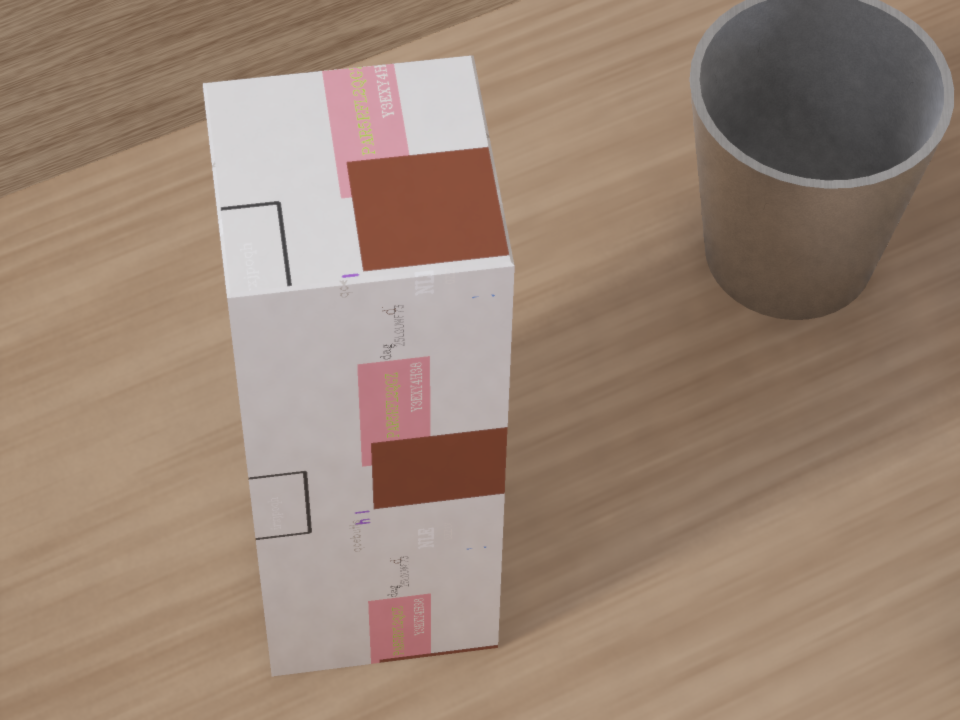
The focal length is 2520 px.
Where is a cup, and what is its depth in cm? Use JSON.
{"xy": [811, 123], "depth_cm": 81.2}
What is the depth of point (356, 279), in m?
0.578
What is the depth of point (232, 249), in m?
0.582
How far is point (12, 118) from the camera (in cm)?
197.5
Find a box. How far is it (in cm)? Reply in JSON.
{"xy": [368, 354], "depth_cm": 60.2}
